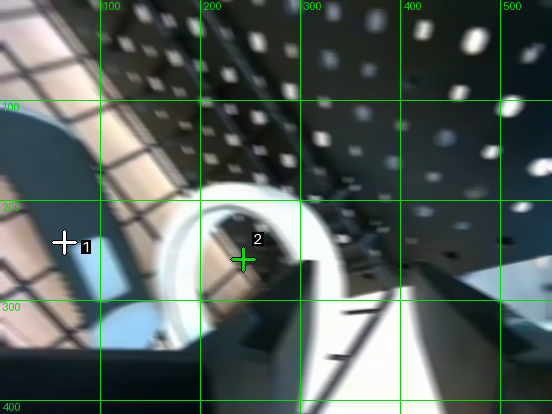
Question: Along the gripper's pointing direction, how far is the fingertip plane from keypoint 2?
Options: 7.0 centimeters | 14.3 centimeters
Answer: 14.3 centimeters

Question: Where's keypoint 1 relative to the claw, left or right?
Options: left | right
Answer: left

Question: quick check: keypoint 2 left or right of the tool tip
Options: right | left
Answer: left

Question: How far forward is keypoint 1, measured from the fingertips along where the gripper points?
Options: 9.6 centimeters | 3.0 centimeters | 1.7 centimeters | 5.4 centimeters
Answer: 5.4 centimeters

